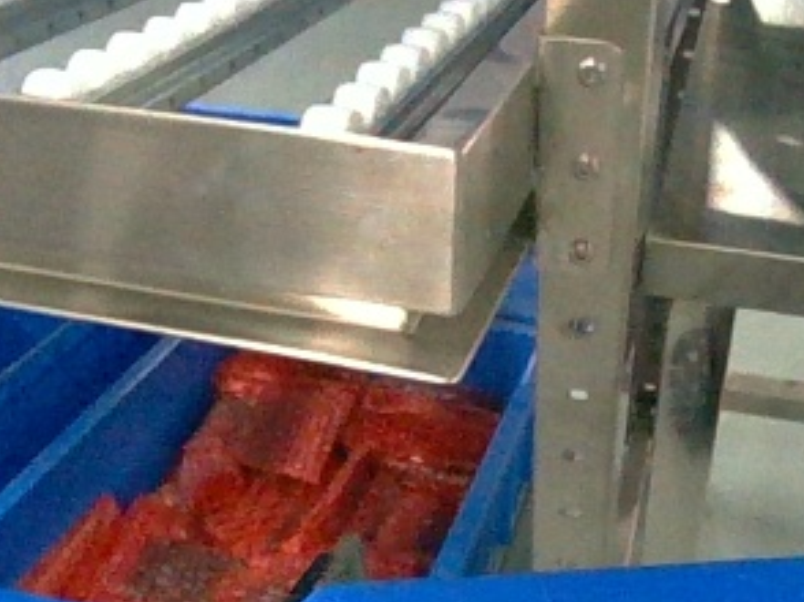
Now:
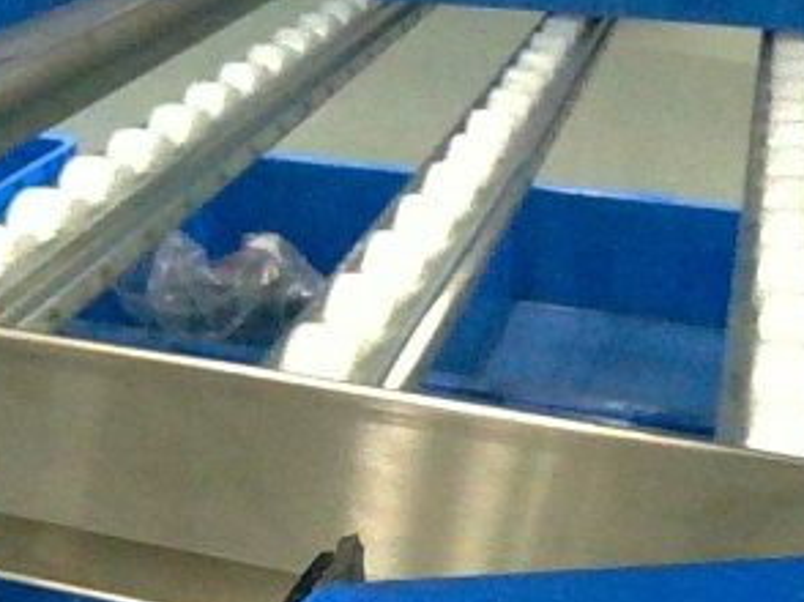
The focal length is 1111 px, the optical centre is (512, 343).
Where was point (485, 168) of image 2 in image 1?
[203, 26]
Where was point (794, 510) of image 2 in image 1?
[244, 162]
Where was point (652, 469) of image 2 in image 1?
[156, 137]
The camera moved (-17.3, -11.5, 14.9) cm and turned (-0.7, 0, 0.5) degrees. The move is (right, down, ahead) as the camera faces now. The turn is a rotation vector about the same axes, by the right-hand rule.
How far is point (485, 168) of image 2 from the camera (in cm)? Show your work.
In image 1: (203, 26)
Lens distortion: small
Corrected for the turn = (203, 26) rotated by (0.7, 0, -0.5) degrees = (199, 14)
Disparity in x = 199 - 485 = -286 px
Pixels from centre = 199 - 512 = -313 px
Depth = (focal length * move right - pixels from centre * move ahead) / disparity = (1111 * (-17.3) - (-313) * 14.9) / (-286) = (-19220.3 - (-4663.7)) / (-286) = -14556.6 / (-286) = 50.9 cm
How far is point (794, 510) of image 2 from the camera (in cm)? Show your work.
In image 1: (244, 162)
Lens distortion: small
Corrected for the turn = (244, 162) rotated by (0.7, 0, -0.5) degrees = (242, 150)
Disparity in x = 242 - 794 = -552 px
Pixels from centre = 242 - 512 = -270 px
Depth = (focal length * move right - pixels from centre * move ahead) / disparity = (1111 * (-17.3) - (-270) * 14.9) / (-552) = (-19220.3 - (-4023)) / (-552) = -15197.3 / (-552) = 27.5 cm
